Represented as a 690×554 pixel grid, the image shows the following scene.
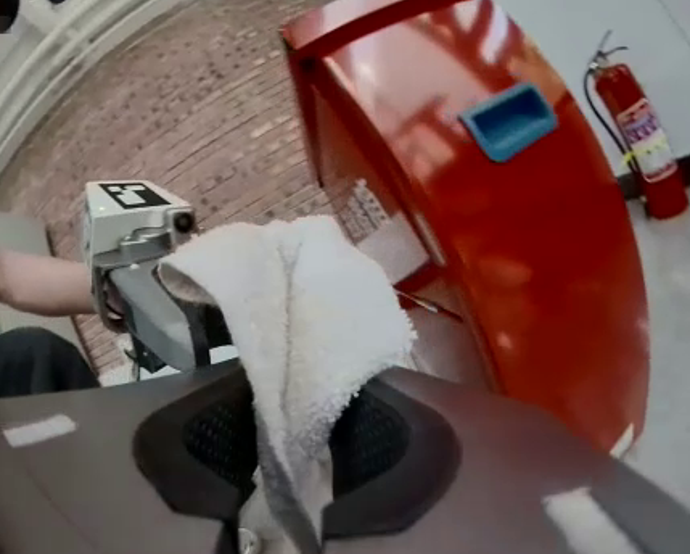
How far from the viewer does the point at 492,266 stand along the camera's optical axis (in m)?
0.132

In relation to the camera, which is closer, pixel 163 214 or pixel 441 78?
pixel 441 78

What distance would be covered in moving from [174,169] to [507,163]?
1412 mm

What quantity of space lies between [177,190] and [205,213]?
0.702 ft

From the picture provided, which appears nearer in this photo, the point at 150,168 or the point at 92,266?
the point at 92,266

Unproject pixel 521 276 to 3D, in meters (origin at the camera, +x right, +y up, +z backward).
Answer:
(0.105, -0.003, -0.133)

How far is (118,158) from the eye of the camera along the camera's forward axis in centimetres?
95.0

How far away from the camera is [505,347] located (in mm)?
139

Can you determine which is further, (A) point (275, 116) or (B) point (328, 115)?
(A) point (275, 116)

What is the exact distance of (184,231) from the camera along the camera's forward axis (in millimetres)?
166

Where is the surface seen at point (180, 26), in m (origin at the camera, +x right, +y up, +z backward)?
(-1.049, 1.662, -0.867)

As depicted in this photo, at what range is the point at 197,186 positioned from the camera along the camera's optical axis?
102.9cm

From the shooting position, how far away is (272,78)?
0.999 meters

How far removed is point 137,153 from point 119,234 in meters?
1.470

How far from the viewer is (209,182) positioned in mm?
1035

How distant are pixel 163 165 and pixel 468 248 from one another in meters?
1.467

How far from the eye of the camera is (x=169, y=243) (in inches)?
6.09

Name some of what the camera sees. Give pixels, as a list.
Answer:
- cloth (311, 313)
